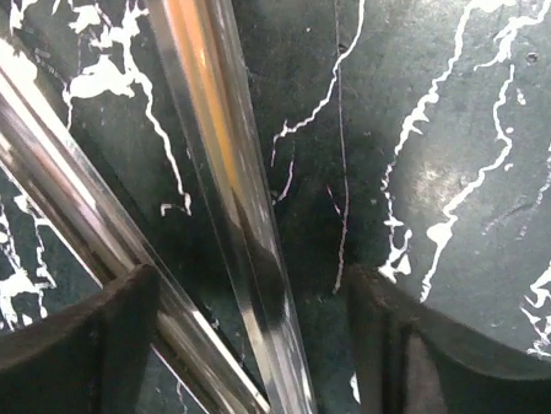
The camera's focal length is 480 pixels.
Q1. How far do you reckon the surface at [244, 124] is from the surface at [168, 103]?
A1. ~2.3 centimeters

Q2. Along the optical axis, what's the offset from the surface at [387, 318] to the surface at [519, 268]?
A2. ~5.0 centimeters

Q3. Between the surface at [168, 103] and the surface at [435, 378], which is further from where the shot was taken?
A3. the surface at [168, 103]

Q4. Determine the distance from the surface at [243, 116] to the surface at [304, 175].
A4. ~2.6 centimeters

Q5. What's the camera's distance to the surface at [244, 124]?
A5. ~14.2 centimeters

Q6. Tell me the distance from the camera to the surface at [243, 116].
A6. ~14.1 centimeters

Q7. What is the distance between the camera and the surface at [304, 175]?
A7. ~14.8 centimeters

